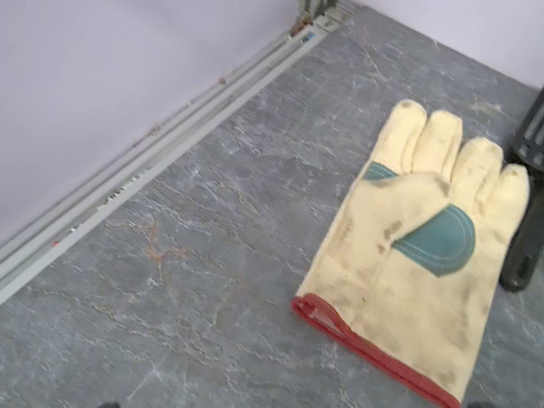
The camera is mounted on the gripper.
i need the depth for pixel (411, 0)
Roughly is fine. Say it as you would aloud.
Eighteen inches
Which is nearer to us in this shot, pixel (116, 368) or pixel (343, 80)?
Pixel (116, 368)
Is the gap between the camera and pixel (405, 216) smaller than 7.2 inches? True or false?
False
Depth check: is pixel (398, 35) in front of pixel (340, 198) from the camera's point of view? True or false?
False
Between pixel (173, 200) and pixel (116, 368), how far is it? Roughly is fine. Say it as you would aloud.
Five inches
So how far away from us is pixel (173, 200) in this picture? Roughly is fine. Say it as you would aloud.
Twelve inches
